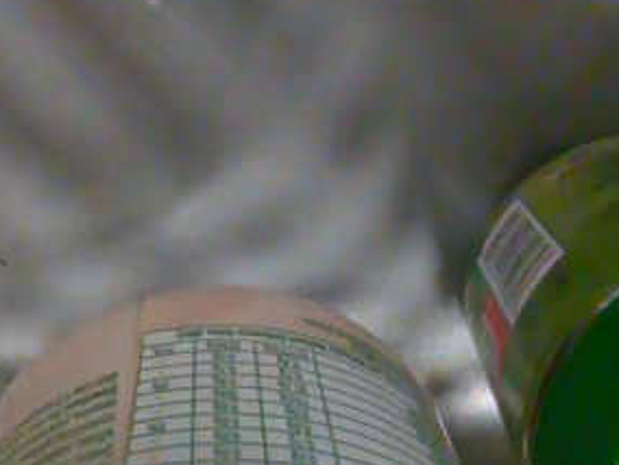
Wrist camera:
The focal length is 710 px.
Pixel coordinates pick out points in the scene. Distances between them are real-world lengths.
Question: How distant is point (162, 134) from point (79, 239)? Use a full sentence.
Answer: In the real scene, point (79, 239) and point (162, 134) are separated by 34 millimetres, point to point.

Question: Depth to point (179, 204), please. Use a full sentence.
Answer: The distance from the camera to point (179, 204) is 162 millimetres.

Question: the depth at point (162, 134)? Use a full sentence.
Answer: From where the picture was taken, point (162, 134) is about 157 millimetres away.

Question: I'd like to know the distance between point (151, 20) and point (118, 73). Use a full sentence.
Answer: Point (151, 20) and point (118, 73) sit about 14 millimetres from each other.

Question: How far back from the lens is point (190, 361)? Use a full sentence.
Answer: The estimated depth of point (190, 361) from the camera is 79 millimetres.

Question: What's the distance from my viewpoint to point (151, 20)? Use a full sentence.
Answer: Looking through the camera, point (151, 20) is about 149 millimetres away.

